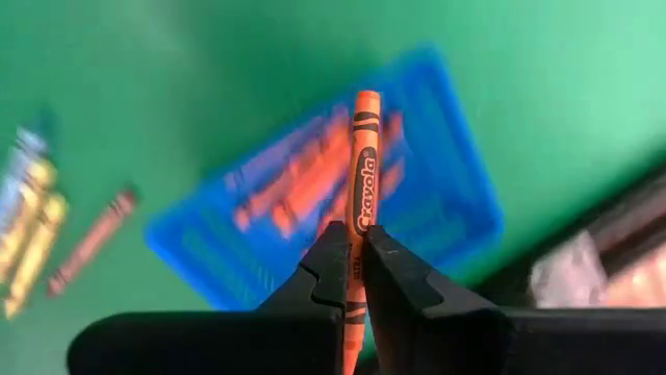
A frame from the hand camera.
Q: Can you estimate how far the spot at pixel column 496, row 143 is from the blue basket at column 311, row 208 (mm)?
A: 131
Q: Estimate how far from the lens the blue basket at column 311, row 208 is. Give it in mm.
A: 212
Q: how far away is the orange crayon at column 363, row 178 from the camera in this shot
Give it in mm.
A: 103
